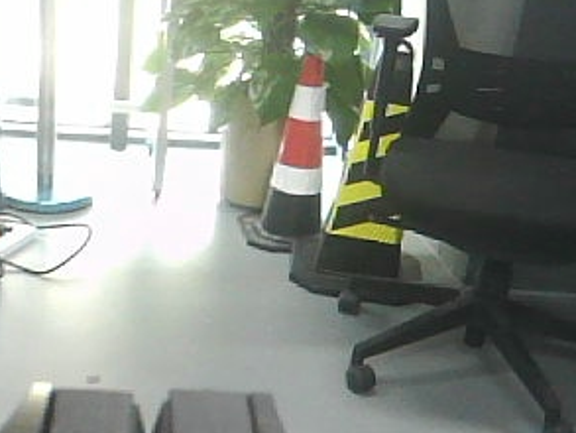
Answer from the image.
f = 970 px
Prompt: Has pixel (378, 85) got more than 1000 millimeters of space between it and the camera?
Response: yep

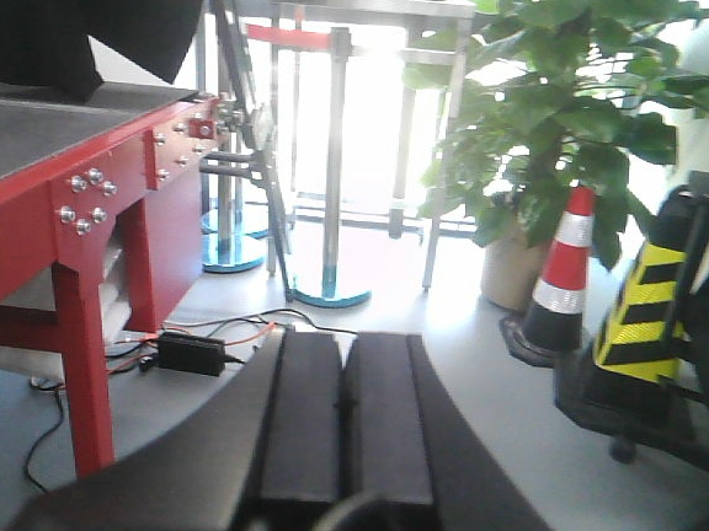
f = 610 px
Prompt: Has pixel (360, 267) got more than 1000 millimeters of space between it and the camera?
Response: yep

